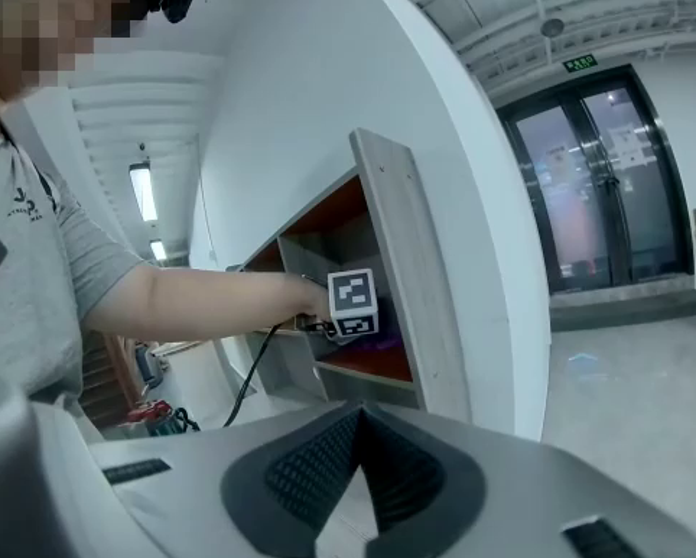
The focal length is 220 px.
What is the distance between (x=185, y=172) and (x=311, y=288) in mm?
2836

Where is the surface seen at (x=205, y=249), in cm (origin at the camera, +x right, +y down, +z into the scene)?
(-140.9, -29.8, 197.8)

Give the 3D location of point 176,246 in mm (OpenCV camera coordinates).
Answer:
(-3412, -663, 3789)

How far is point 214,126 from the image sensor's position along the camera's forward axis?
3.981ft

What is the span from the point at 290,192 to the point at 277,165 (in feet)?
0.42

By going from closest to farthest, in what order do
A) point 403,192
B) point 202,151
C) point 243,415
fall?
point 403,192 → point 243,415 → point 202,151

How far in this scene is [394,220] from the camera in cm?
24.7

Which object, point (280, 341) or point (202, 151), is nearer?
point (280, 341)

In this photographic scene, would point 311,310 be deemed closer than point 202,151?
Yes

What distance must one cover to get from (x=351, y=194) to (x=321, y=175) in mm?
240

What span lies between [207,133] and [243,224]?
3.710 feet

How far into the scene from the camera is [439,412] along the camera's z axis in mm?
249

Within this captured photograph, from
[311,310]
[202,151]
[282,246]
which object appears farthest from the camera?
[202,151]

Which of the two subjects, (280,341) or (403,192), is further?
(280,341)

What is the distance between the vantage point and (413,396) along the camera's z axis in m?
0.41

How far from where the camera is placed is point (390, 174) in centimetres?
26.0

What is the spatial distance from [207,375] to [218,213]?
1.02m

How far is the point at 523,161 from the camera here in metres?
1.89

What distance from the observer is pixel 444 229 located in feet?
1.00

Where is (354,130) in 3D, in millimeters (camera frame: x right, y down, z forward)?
(5, -177, 234)

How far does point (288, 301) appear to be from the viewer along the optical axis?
319 mm

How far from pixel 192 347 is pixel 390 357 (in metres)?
1.23

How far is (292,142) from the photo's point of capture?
1.849 ft
